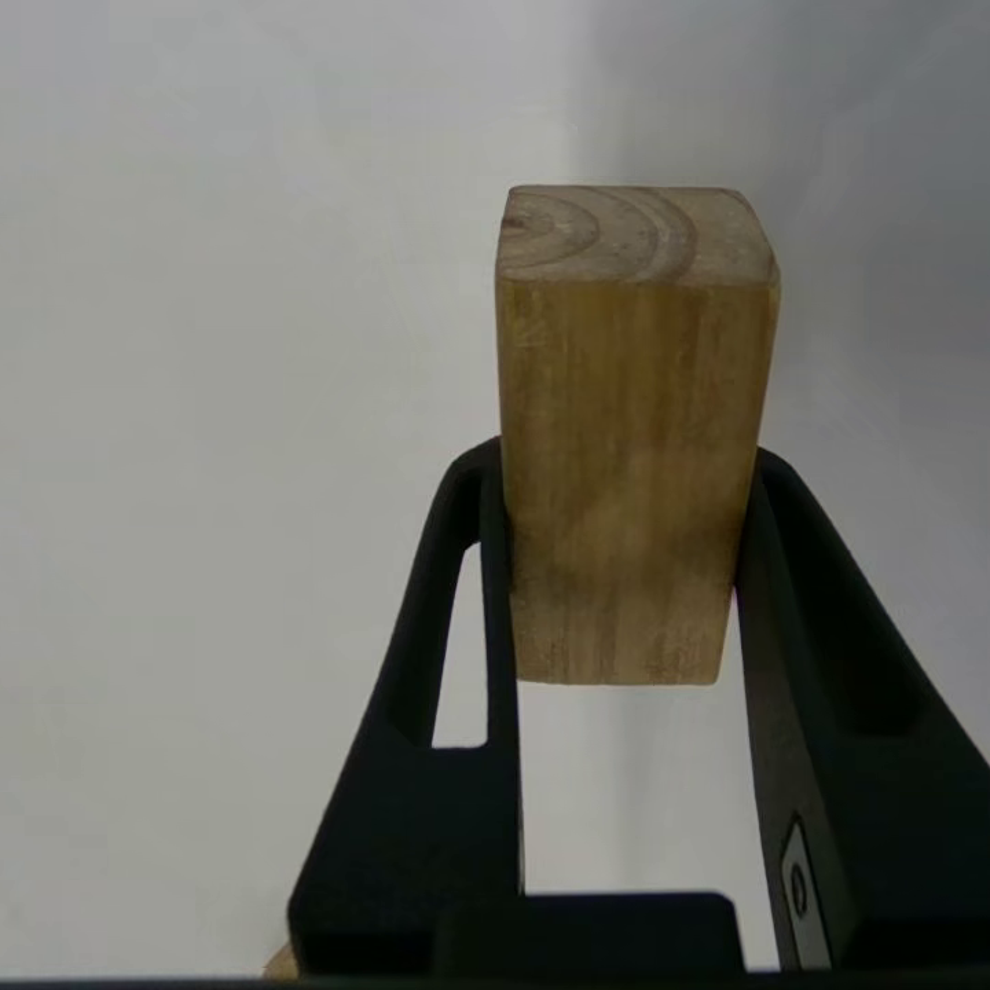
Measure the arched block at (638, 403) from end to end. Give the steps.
Physical span ≈ 6.4 cm
Edges: (638, 187), (638, 684)
Span in pixels = 684 − 187 = 497 px
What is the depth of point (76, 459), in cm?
21.0
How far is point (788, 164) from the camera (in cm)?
14.5
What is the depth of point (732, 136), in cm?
14.4
